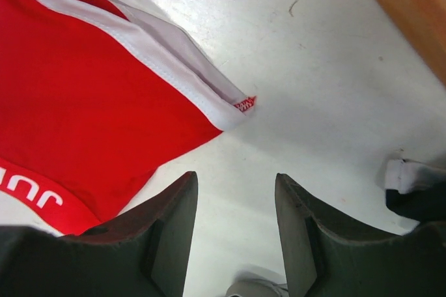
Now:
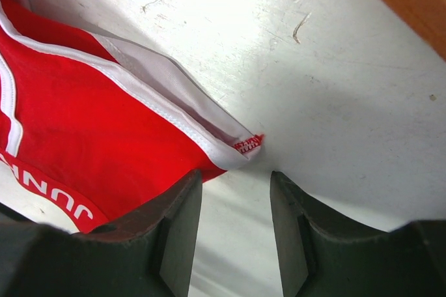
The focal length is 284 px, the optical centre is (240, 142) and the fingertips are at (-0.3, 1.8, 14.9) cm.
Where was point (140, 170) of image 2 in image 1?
[129, 142]
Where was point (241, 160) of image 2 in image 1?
[239, 117]
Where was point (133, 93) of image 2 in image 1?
[144, 57]
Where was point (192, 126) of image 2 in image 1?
[201, 89]
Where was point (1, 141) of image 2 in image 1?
out of view
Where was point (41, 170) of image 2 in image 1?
[1, 155]
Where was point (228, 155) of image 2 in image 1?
[230, 115]
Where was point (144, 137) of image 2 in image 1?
[142, 104]
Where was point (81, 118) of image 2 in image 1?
[70, 89]
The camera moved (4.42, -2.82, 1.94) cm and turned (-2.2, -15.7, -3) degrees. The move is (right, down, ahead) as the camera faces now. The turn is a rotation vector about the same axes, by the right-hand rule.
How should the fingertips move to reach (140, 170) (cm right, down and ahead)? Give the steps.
Same point in image 1: (129, 142)
Lens distortion: small
Without the rotation = (129, 142) rotated by (2.2, 15.7, 3) degrees = (212, 128)
Disparity in x = 212 − 140 = 72 px
Pixels from centre = 212 − 240 = -28 px
Depth = (focal length × move right − pixels from centre × move ahead) / disparity = (284 × 4.42 − (-28) × 1.94) / 72 = (1255.28 − (-54.32)) / 72 = 1309.6 / 72 = 18.2 cm
Right of the camera = (x − centre x) × depth / focal length = (140 − 240) × 18.2 / 284 = -6.4 cm
Down from the camera = (y − centre y) × depth / focal length = (170 − 142) × 18.2 / 284 = 1.8 cm
From the fingertips = (right, down, depth) − fingertips = (-6.4, 1.8, 18.2) − (-0.3, 1.8, 14.9) = (-6.1, 0.0, 3.3) cm
If I closed now, would that point be between the fingertips? no
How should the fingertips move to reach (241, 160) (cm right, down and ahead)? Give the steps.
Same point in image 1: (239, 117)
Lens distortion: small
Without the rotation = (239, 117) rotated by (2.2, 15.7, 3) degrees = (321, 107)
Disparity in x = 321 − 241 = 80 px
Pixels from centre = 321 − 240 = 81 px
Depth = (focal length × move right − pixels from centre × move ahead) / disparity = (284 × 4.42 − 81 × 1.94) / 80 = (1255.28 − 157.14) / 80 = 1098.14 / 80 = 13.7 cm
Right of the camera = (x − centre x) × depth / focal length = (241 − 240) × 13.7 / 284 = 0.0 cm
Down from the camera = (y − centre y) × depth / focal length = (160 − 142) × 13.7 / 284 = 0.9 cm
From the fingertips = (right, down, depth) − fingertips = (0.0, 0.9, 13.7) − (-0.3, 1.8, 14.9) = (0.3, -0.9, -1.2) cm
If I closed now, would that point be between the fingertips? maybe
